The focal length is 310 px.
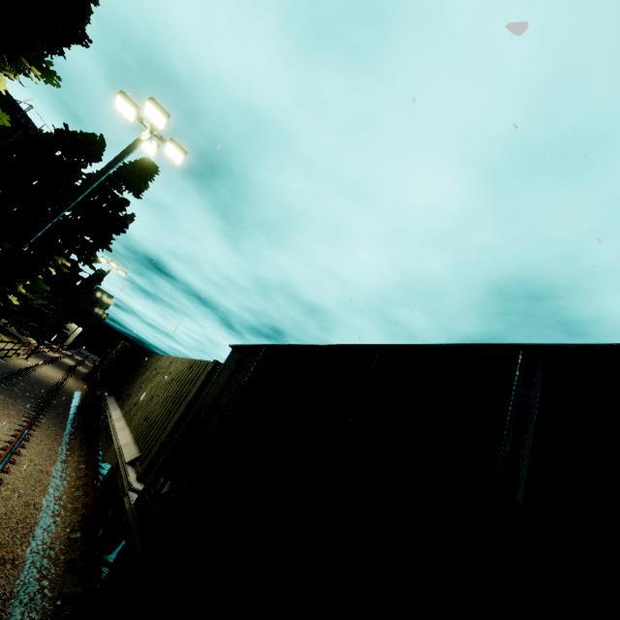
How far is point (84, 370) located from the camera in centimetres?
4375

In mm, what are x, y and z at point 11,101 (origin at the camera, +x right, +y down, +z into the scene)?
(-19206, -13416, 19922)

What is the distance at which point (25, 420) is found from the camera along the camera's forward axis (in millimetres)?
10703

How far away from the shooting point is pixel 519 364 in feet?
6.16

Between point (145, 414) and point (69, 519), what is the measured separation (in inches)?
103

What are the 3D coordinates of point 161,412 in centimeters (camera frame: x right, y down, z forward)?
(-371, 255, 774)

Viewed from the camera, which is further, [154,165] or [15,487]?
[154,165]

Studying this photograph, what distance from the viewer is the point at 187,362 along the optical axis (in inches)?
346

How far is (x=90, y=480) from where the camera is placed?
28.7 ft

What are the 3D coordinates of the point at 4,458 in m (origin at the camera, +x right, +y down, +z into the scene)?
(-6.89, 3.35, 6.99)

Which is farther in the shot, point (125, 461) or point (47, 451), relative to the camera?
point (47, 451)

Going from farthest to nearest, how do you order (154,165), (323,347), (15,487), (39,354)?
1. (39,354)
2. (154,165)
3. (15,487)
4. (323,347)

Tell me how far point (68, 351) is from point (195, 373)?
80.1 m

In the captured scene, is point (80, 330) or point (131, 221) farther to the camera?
point (80, 330)

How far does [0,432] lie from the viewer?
8836 mm

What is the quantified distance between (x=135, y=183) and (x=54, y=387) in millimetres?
17499

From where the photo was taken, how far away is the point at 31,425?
9930 mm

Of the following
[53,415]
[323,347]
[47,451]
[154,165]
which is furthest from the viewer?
[154,165]

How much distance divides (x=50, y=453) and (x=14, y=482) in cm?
323

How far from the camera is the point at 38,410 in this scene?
12680 mm

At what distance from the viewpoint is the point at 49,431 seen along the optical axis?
11.2m

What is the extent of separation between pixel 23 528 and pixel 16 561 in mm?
1001

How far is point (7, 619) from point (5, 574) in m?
0.82
